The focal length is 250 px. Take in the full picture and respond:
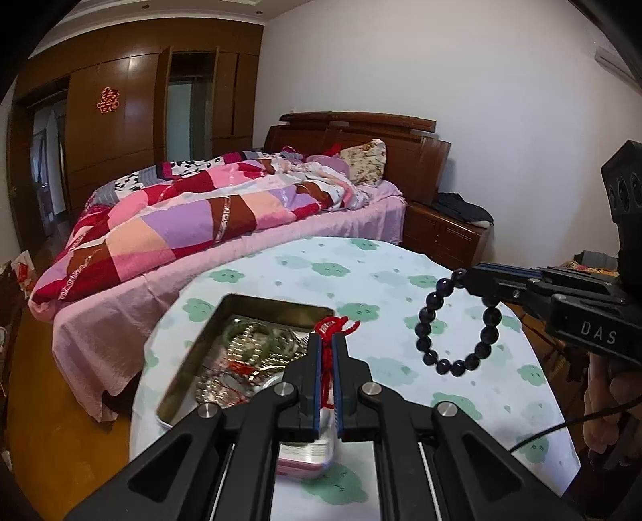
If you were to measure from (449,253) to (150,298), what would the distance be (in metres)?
1.530

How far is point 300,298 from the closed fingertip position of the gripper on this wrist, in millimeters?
260

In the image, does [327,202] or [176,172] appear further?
[176,172]

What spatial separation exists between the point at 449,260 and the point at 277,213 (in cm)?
107.1

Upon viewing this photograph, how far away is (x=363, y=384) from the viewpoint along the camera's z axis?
3.16 inches

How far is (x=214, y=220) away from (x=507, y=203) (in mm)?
1755

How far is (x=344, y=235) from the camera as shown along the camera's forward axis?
1.185 metres

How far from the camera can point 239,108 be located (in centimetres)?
265.6

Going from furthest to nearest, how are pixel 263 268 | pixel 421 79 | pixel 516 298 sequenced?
1. pixel 421 79
2. pixel 263 268
3. pixel 516 298

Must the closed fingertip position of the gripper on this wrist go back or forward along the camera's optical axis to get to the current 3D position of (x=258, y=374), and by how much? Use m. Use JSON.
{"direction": "forward", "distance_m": 0.104}

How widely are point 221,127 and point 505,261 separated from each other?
343.5 centimetres

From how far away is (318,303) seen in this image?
1.252ft

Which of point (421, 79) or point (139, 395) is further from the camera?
point (421, 79)

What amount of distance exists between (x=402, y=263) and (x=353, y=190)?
0.904 meters

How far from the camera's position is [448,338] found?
0.328m

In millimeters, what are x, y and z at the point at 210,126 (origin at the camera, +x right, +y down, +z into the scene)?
(-1425, -1888, 2451)

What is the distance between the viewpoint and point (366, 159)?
1581 millimetres

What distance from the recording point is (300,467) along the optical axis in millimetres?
142

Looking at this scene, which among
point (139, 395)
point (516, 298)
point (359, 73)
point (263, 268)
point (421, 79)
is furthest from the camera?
point (359, 73)

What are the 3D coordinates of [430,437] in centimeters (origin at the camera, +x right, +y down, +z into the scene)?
(3.4, 5.1, 6.1)

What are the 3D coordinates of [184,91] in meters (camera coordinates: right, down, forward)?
(-2.113, -2.800, 2.500)

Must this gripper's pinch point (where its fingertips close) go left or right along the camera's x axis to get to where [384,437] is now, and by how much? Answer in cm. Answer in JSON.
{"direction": "right", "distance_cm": 1.7}

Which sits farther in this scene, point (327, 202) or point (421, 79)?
point (421, 79)

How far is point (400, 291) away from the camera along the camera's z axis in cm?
42.0

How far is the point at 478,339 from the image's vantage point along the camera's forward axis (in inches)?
12.70

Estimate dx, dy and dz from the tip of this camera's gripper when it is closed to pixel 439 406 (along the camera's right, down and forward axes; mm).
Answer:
(38, 7, -65)

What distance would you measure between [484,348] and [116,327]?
0.853 meters
